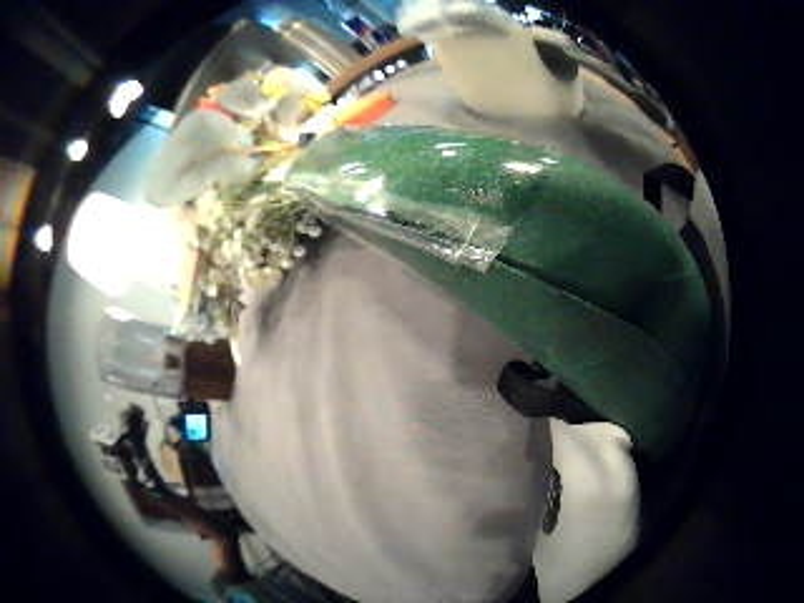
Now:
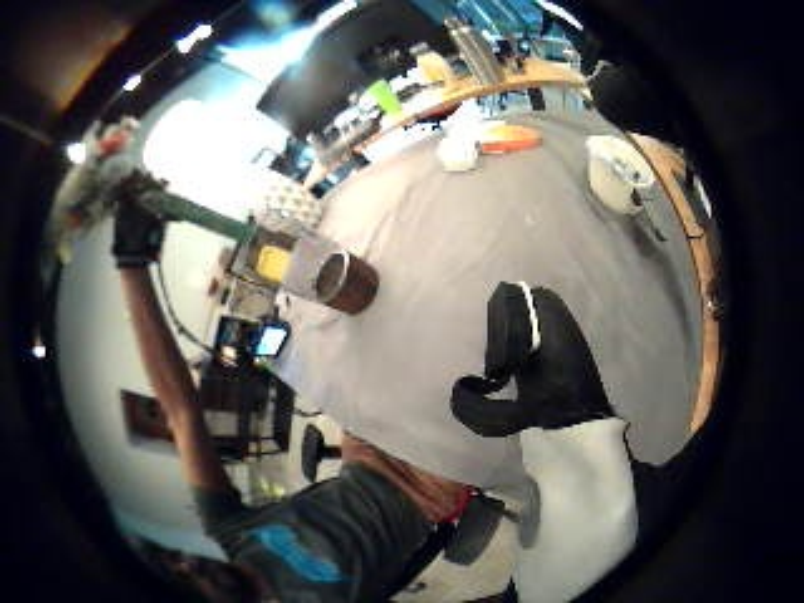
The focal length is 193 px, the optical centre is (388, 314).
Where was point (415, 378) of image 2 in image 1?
[289, 475]
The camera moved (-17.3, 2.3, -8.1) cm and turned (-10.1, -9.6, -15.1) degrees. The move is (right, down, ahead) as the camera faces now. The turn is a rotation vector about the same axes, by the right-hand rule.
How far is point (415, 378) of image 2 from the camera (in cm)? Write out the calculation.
In image 1: (289, 475)
Lens distortion: too large to triangulate
Depth by eye ≈ 30.5 cm
